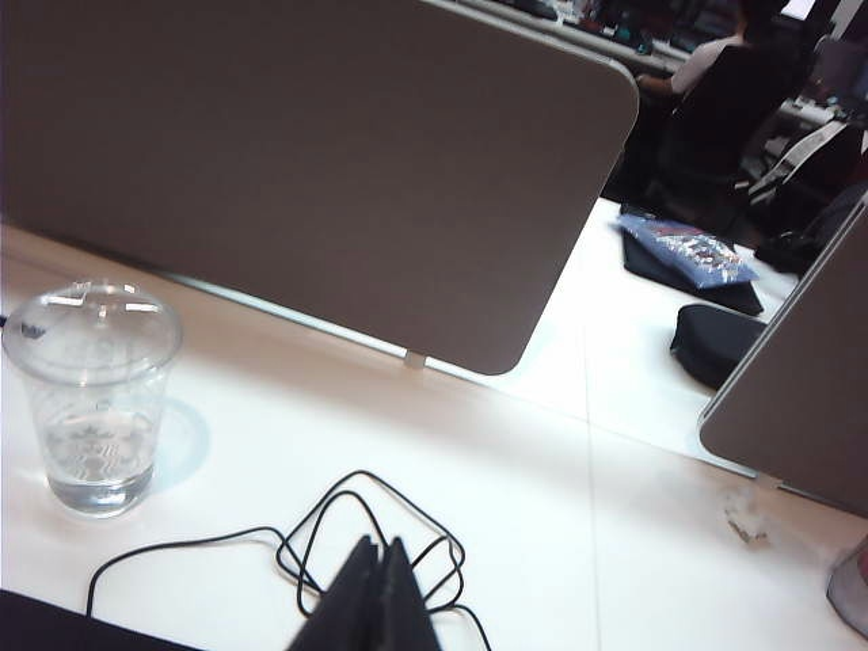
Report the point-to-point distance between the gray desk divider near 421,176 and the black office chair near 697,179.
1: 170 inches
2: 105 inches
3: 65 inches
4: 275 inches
2
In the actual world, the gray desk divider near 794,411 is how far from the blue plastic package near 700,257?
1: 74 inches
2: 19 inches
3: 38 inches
2
